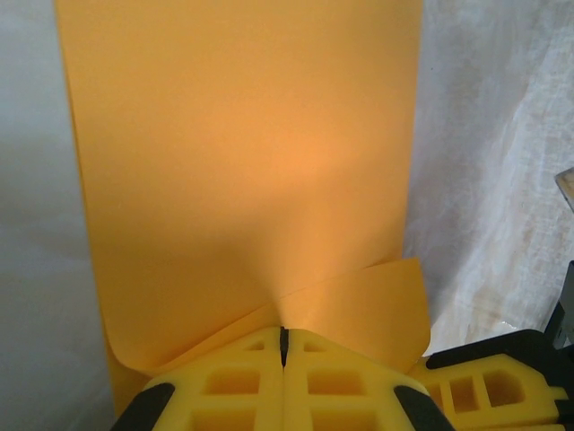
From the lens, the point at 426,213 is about 141 mm away.
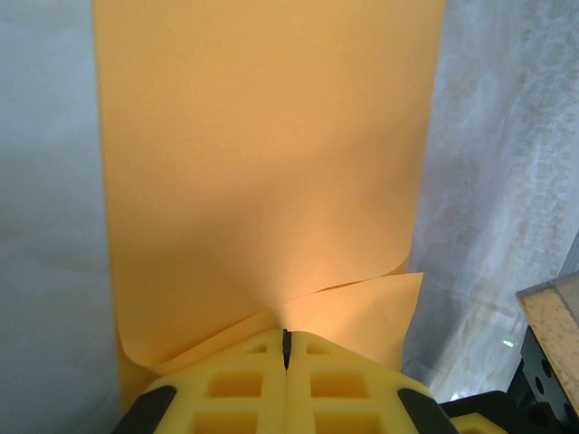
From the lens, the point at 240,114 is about 73 mm away.
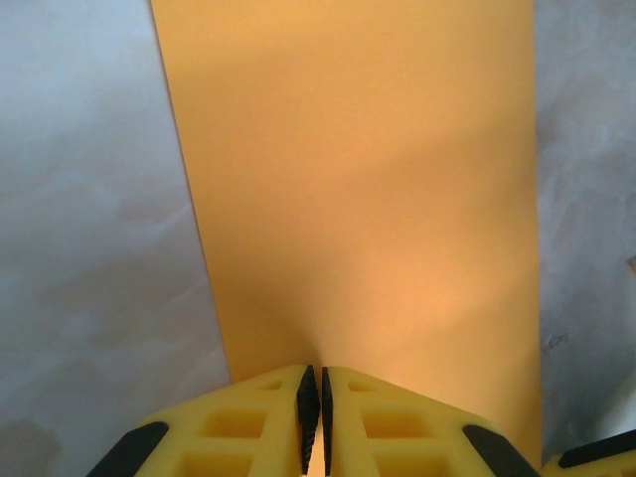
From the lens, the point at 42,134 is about 66 mm away.
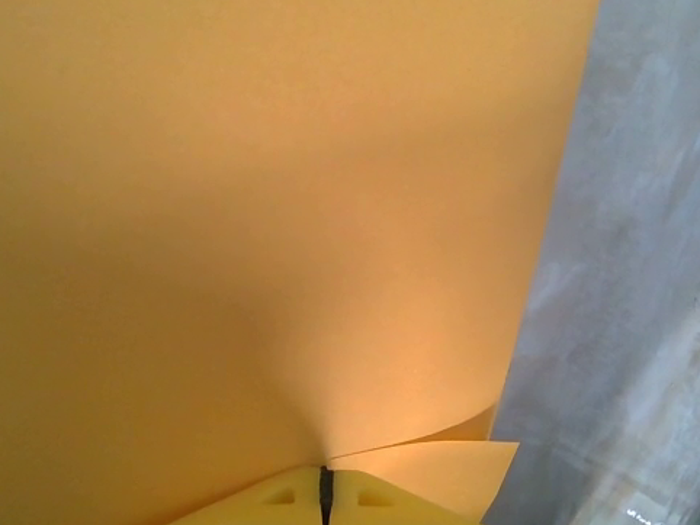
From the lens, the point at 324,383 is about 91 mm away.
